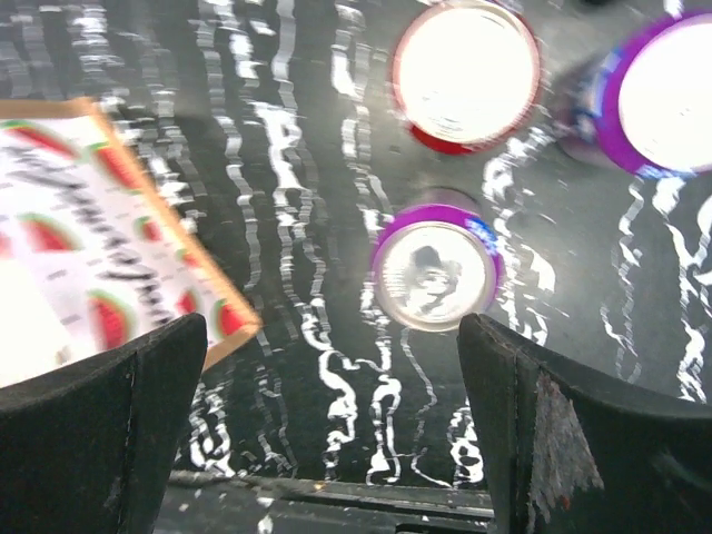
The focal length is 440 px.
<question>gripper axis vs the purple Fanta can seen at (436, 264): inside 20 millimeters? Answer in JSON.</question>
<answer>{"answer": false}</answer>
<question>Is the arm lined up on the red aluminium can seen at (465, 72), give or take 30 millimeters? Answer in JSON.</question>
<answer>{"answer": false}</answer>
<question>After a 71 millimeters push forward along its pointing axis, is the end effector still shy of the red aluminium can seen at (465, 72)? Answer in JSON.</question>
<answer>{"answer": true}</answer>
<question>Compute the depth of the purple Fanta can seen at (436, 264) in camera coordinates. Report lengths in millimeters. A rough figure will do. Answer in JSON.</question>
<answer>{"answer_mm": 204}</answer>
